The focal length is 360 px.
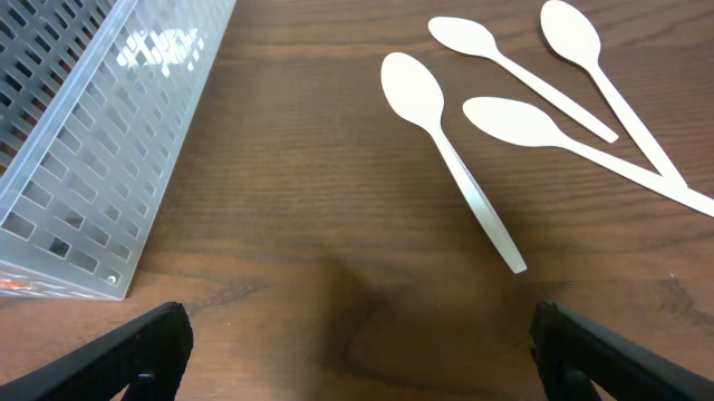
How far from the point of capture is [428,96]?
25.6cm

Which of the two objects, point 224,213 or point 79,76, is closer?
point 79,76

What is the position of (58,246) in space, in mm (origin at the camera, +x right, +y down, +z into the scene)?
(-127, 21, 154)

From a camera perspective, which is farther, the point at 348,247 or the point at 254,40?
the point at 254,40

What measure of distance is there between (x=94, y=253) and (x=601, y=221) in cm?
26.5

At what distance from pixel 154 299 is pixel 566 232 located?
0.749ft

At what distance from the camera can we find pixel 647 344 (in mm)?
167

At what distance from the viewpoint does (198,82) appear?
0.27 m

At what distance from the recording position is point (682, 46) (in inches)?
10.42

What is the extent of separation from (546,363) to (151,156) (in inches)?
8.74

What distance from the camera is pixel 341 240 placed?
205mm

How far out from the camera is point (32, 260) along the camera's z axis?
0.467 ft

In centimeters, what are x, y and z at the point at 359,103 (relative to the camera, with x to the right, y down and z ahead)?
(0.4, -6.9, 25.8)

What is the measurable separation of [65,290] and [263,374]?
4.22 inches

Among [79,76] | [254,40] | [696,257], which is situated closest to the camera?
[79,76]

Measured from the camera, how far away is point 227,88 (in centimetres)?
27.6

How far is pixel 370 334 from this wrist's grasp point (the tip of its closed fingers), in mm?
90

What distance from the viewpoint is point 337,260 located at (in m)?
0.20

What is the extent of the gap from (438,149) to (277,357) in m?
0.15

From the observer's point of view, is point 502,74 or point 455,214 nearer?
point 455,214

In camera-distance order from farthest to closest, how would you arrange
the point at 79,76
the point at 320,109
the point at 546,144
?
the point at 320,109
the point at 546,144
the point at 79,76

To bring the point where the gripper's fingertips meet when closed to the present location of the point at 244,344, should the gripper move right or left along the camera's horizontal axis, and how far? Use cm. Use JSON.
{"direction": "left", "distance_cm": 5.4}

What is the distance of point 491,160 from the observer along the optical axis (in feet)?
0.74

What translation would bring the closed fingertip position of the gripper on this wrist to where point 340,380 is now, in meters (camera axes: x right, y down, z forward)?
(-0.006, 0.051, 0.075)

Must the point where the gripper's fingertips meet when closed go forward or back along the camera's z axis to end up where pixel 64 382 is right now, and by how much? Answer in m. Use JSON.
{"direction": "back", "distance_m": 0.038}

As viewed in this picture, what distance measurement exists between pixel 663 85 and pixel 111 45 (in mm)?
339

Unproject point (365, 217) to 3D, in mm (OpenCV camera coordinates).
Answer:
(7, 11, 211)
